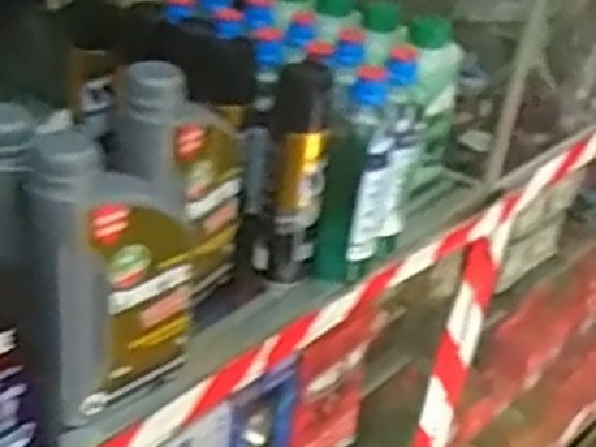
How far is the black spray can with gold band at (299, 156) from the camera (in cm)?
92.4
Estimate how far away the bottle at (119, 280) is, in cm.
75.2
